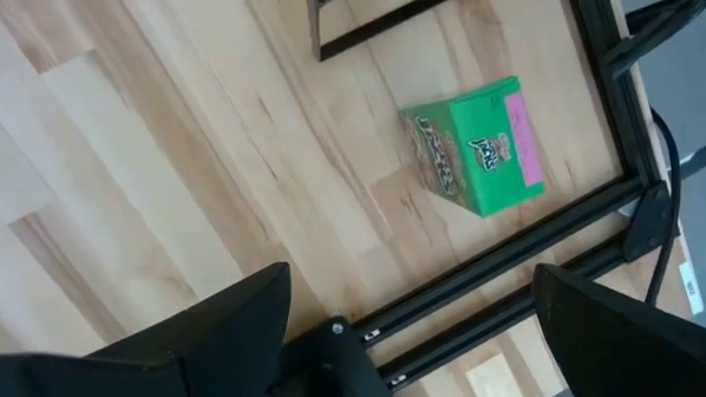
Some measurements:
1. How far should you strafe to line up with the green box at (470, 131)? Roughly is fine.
right: 4 centimetres
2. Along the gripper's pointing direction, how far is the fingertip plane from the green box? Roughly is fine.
12 centimetres
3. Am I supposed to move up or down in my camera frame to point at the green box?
up
